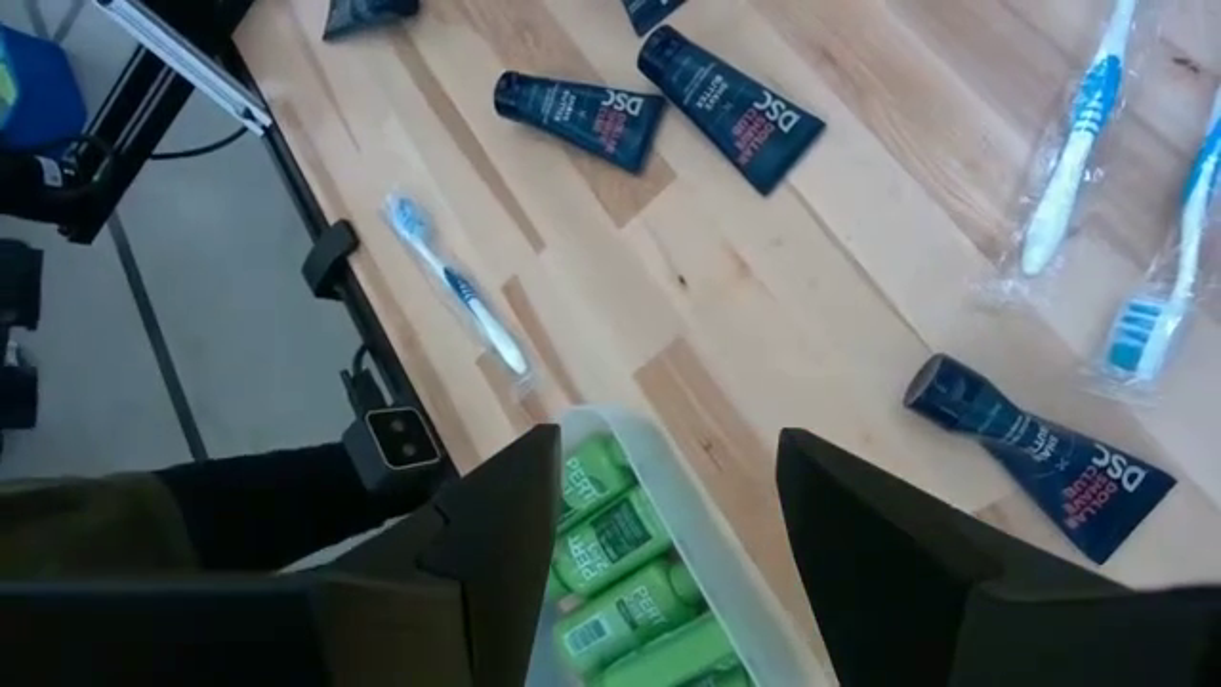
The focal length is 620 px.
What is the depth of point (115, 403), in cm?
201.7
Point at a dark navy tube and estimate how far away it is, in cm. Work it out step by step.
Location: (1096, 487)
Endpoints: (935, 355), (1138, 523)
Span in pixels = √((1138 - 935)² + (523 - 355)²) = 264 px
Physical span ≈ 10.3 cm
Depth = focal length × physical span / span in pixels = 620 × 10.3 / 264 = 24.2 cm
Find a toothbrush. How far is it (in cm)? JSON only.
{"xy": [409, 220], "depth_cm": 43.3}
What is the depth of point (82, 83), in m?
2.270
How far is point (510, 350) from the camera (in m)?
0.391
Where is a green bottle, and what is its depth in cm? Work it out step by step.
Location: (651, 602)
Endpoints: (612, 587), (641, 643)
Span in pixels = √((641 - 612)² + (643 - 587)²) = 63 px
Physical span ≈ 3.2 cm
Depth = focal length × physical span / span in pixels = 620 × 3.2 / 63 = 31.5 cm
